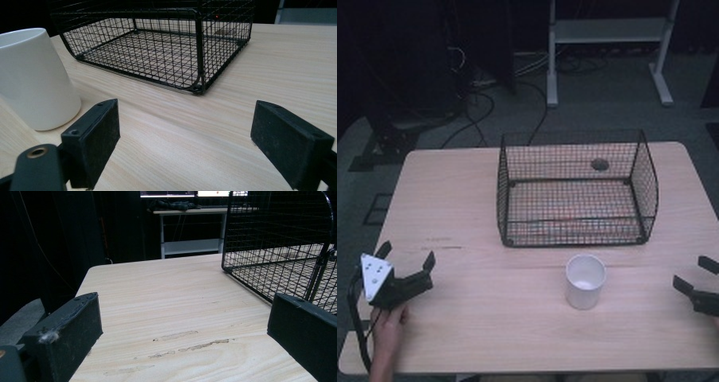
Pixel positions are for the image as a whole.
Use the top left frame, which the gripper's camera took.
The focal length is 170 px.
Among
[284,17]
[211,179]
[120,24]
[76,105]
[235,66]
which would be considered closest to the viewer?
[211,179]

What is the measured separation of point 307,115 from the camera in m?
0.179

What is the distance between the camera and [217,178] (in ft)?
0.452

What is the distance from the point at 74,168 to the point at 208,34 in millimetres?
404

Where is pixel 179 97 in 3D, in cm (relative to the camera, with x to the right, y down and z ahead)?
(1.6, 0.3, 23.0)

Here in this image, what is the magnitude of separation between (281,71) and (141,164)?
9.07 inches

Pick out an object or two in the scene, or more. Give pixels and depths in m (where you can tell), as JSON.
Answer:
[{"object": "basket", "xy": [159, 44]}, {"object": "cup", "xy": [33, 77], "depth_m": 0.169}]

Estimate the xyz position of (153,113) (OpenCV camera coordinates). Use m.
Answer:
(-0.018, 0.022, 0.211)

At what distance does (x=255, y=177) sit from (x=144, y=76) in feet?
0.638

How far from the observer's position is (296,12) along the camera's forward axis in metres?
1.374

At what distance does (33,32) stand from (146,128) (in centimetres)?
17.2

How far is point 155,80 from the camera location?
0.257 m

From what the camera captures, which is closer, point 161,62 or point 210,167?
point 210,167

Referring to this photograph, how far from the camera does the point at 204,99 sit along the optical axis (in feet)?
0.723

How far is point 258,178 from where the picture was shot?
134 millimetres

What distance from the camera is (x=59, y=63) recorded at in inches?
7.74

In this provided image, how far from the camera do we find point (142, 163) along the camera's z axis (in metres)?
0.157

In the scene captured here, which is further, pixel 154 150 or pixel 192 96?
pixel 192 96
